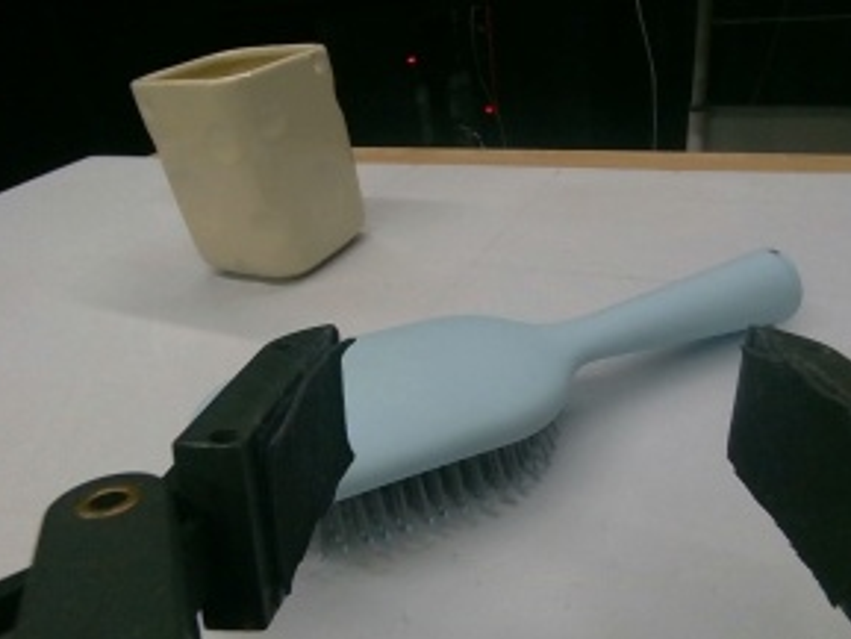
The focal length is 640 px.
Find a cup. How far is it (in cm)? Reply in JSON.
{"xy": [251, 157], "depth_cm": 30.5}
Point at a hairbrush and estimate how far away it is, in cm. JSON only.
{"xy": [510, 378], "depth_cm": 19.3}
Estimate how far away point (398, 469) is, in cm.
17.3
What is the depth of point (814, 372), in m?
0.08
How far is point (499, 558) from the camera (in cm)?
18.3
